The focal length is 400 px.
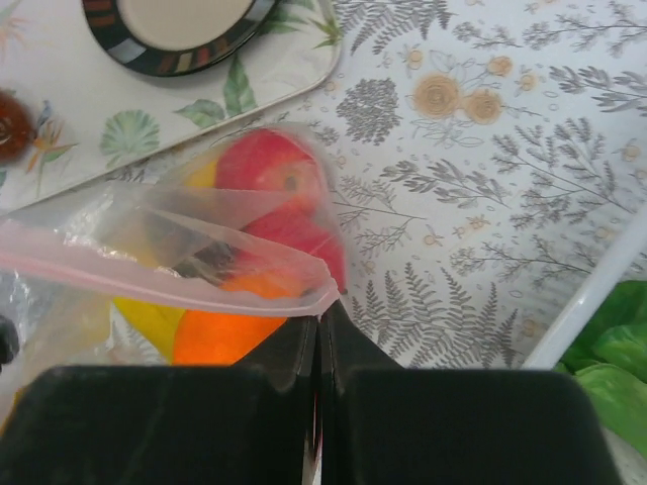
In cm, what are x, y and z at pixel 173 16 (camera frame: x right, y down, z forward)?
(-15.0, -22.9, 39.1)

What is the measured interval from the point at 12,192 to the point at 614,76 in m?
0.605

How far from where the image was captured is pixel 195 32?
1.256 feet

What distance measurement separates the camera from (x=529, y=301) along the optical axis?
326 mm

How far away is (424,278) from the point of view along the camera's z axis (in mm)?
345

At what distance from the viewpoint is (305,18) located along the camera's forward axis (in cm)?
37.6

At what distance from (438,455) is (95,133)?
483 millimetres

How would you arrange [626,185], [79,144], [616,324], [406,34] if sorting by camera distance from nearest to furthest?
[616,324]
[626,185]
[406,34]
[79,144]

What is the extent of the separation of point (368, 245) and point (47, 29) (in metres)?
0.434

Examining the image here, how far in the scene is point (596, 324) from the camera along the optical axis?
0.264 meters

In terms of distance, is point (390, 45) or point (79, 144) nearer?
point (390, 45)

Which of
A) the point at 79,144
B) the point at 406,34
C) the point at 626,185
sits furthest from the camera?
the point at 79,144

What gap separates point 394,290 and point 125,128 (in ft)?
1.048

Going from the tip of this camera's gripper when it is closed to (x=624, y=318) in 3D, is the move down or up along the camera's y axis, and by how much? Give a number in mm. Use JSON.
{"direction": "down", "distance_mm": 27}

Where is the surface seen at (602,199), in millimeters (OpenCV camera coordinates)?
(225, -38, 318)

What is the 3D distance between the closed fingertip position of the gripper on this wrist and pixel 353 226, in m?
0.217

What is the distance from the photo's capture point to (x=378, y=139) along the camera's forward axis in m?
0.360

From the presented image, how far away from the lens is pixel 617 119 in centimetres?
31.8

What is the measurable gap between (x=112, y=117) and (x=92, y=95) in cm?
3.8

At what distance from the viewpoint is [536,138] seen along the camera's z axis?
33.1 cm

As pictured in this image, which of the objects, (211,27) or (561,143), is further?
(211,27)

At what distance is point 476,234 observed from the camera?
33.7 centimetres

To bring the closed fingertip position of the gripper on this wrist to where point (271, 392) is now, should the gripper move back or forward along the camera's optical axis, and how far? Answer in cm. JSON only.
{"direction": "back", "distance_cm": 10.8}

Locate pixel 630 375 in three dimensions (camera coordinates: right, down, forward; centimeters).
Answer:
(17.1, 7.2, 21.9)

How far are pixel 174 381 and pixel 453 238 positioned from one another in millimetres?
333

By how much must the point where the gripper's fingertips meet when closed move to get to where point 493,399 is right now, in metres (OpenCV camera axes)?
(0.015, -0.007, -0.117)
